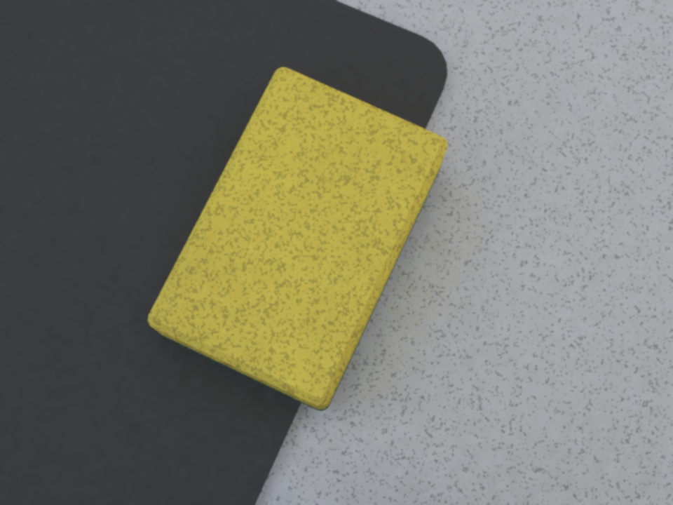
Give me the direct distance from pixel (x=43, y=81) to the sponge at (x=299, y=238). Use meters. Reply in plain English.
About 0.104 m apart.
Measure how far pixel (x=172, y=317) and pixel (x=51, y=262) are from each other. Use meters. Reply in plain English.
About 0.053 m apart.
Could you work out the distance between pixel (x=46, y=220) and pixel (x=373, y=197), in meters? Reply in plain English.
My estimate is 0.104 m.
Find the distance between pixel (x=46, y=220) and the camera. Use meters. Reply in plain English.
I'd estimate 0.304 m.
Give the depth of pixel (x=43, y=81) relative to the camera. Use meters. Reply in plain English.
The depth is 0.314 m.
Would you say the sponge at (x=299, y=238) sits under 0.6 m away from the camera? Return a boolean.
True
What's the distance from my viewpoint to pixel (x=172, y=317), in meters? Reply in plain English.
0.273 m from the camera.
